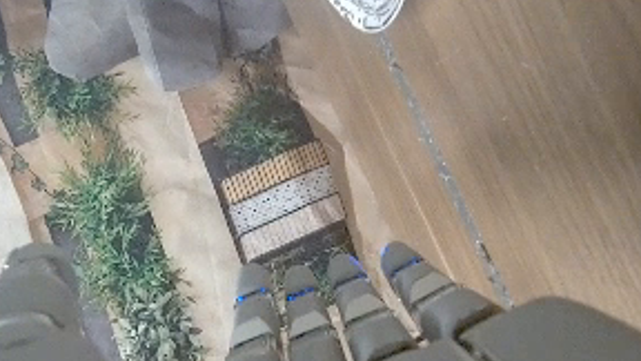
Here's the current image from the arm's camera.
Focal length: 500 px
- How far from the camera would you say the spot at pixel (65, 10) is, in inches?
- around 23.0 in
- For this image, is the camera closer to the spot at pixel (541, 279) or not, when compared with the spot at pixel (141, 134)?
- yes
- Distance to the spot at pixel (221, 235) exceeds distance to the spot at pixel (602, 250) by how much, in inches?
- around 14.4 in
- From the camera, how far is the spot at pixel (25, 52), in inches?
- around 22.1 in
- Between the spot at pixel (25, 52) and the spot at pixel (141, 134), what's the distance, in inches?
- around 6.1 in
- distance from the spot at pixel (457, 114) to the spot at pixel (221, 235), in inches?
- around 13.8 in
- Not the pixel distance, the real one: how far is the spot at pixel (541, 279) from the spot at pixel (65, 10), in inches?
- around 22.5 in
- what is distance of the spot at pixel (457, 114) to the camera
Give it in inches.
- around 9.8 in
